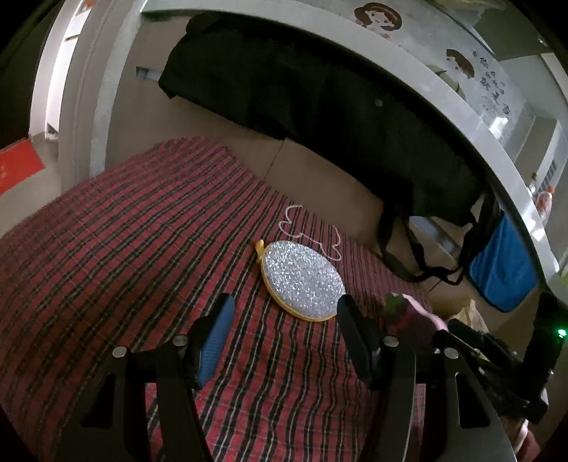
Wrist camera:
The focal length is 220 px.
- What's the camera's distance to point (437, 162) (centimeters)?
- 27.2 centimeters
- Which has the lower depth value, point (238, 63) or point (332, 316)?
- point (332, 316)
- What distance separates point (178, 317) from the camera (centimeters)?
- 14.7 centimeters
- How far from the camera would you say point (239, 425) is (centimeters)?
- 10.7 centimeters
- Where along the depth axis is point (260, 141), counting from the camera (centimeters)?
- 35.4 centimeters
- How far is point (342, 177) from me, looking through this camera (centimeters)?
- 35.1 centimeters
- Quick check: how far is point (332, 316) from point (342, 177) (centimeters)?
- 23.5 centimeters
